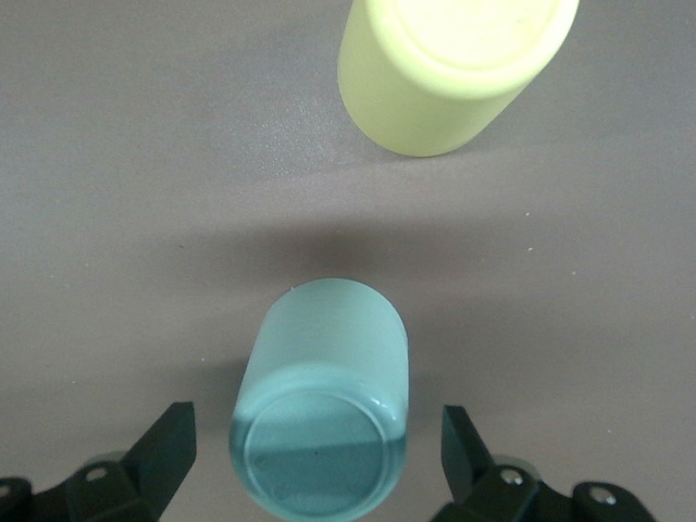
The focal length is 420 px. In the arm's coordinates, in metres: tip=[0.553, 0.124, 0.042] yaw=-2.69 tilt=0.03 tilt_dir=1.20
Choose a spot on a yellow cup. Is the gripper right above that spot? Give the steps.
Yellow cup: at (431, 70)
Where the gripper would land: (323, 415)
Gap right in the image ≈ 0.035 m
Gap up in the image ≈ 0.118 m
Image right, in the arm's axes = (cos(yaw), sin(yaw)) = (cos(-2.69), sin(-2.69)) = (-0.900, -0.436)
Image up, in the arm's axes = (-sin(yaw), cos(yaw)) = (0.436, -0.900)
Move = gap right · image right + gap up · image up = 0.035 · (-0.900, -0.436) + 0.118 · (0.436, -0.900) = (0.020, -0.121) m
Goal = tip + move = (0.553, 0.124) + (0.020, -0.121) = (0.573, 0.003) m
Distance to move = √(0.020² + (-0.121)²) = 0.123 m
Lined up (within 0.02 m)? 0.123 ≥ 0.02, so no
